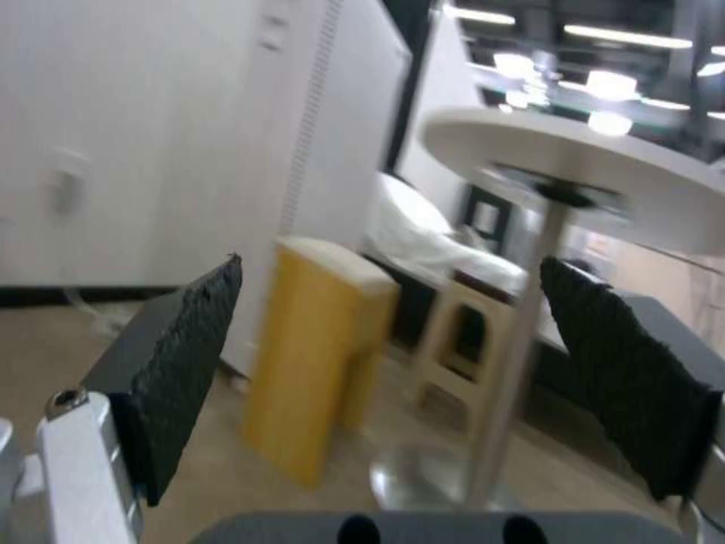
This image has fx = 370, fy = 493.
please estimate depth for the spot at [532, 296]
The camera is separated from the spot at [532, 296] by 94.5 cm.
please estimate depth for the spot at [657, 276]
The camera is separated from the spot at [657, 276] by 423.7 cm.
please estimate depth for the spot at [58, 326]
The camera is separated from the spot at [58, 326] by 107.6 cm.
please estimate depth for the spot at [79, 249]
The camera is separated from the spot at [79, 249] by 120.8 cm.
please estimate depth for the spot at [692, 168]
The camera is separated from the spot at [692, 168] by 57.5 cm.
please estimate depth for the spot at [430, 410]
The camera is separated from the spot at [430, 410] by 158.4 cm.
